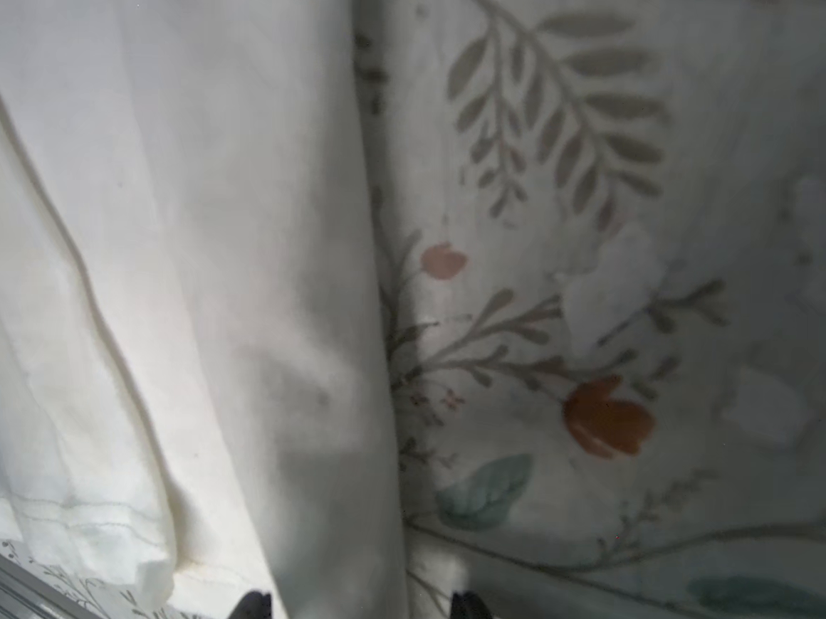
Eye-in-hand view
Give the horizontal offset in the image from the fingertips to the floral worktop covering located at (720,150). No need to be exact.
right: 4 centimetres
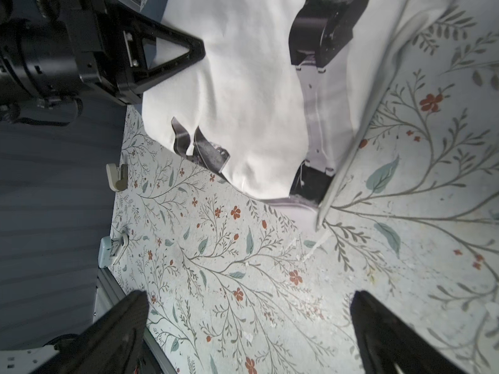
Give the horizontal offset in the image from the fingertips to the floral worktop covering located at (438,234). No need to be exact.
right: 13 centimetres
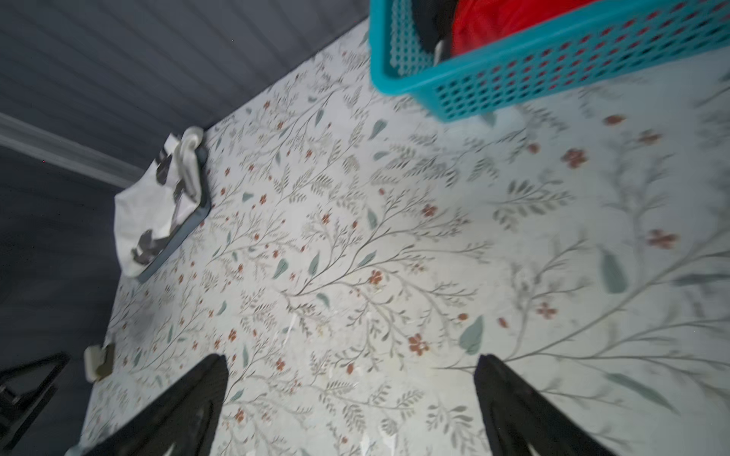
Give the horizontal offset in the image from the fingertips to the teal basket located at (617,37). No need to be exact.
right: 18 centimetres
